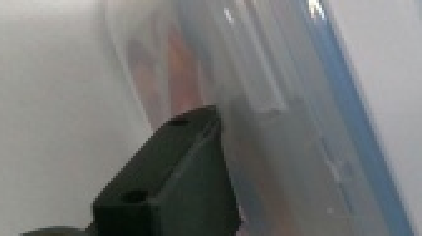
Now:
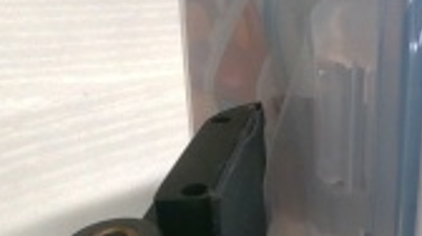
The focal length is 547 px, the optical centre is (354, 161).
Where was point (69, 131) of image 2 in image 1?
out of view
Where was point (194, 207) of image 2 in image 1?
on the gripper
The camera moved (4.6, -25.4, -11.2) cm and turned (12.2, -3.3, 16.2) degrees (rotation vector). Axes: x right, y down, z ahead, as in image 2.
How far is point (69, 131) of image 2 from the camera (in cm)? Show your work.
Match in image 1: out of view, so can't triangulate
Depth: about 37.9 cm
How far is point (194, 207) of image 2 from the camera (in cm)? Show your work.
Match in image 1: it moves with the camera, so can't triangulate
Depth: about 7.9 cm
